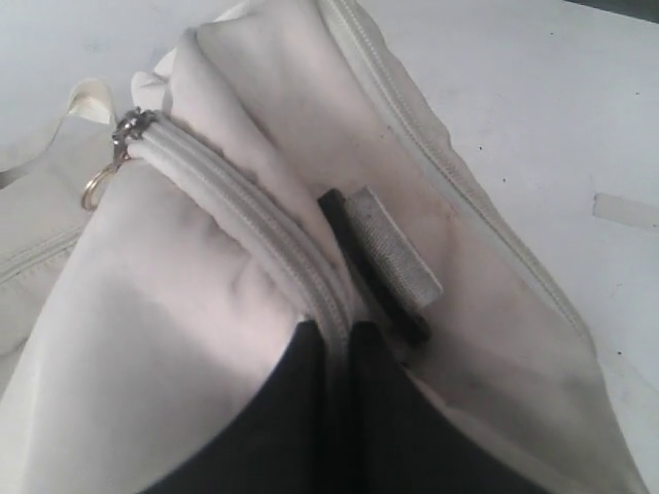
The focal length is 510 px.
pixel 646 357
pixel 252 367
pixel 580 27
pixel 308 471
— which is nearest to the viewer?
pixel 308 471

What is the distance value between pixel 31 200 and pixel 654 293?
0.39 metres

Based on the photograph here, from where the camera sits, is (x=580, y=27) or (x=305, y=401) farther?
(x=580, y=27)

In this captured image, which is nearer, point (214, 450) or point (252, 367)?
point (214, 450)

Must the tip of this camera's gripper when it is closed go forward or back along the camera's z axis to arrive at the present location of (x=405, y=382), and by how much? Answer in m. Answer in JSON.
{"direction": "back", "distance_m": 0.030}

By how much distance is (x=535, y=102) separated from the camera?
401 mm

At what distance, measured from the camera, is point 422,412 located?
3.11 inches

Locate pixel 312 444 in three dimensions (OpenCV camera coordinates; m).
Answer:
(-0.002, 0.031, 0.073)

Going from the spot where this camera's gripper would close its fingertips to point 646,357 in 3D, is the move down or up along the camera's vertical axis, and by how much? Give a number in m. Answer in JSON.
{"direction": "down", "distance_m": 0.045}

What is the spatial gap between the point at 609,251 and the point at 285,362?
30.3cm

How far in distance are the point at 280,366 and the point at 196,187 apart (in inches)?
2.42

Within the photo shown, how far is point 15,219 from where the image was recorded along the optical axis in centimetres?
30.4

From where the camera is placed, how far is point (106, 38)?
0.43 meters

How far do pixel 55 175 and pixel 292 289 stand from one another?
0.877 ft

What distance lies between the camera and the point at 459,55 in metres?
0.43

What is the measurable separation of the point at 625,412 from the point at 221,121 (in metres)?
0.27

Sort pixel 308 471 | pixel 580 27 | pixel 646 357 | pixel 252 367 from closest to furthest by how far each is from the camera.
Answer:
pixel 308 471 → pixel 252 367 → pixel 646 357 → pixel 580 27

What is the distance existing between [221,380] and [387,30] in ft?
1.26

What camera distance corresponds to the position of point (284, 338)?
0.410ft

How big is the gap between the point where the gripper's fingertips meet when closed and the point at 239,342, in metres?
0.03

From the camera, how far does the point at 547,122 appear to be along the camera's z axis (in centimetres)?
39.0

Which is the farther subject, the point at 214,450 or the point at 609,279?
the point at 609,279

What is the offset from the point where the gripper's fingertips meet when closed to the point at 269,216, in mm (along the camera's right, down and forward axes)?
(-17, -34, 9)

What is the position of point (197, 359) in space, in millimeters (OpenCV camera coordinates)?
(-36, 37, 139)

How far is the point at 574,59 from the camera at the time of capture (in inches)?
16.81

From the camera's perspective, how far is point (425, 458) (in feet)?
0.22

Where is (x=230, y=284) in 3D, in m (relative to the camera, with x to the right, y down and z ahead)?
(-0.026, 0.016, 0.136)
